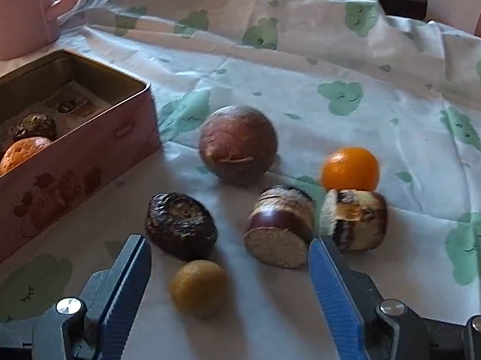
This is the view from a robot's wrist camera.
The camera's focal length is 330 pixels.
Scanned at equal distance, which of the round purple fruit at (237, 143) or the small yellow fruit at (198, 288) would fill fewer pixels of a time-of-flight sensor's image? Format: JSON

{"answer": "the small yellow fruit"}

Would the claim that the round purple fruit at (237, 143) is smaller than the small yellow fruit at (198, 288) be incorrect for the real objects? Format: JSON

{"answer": "yes"}

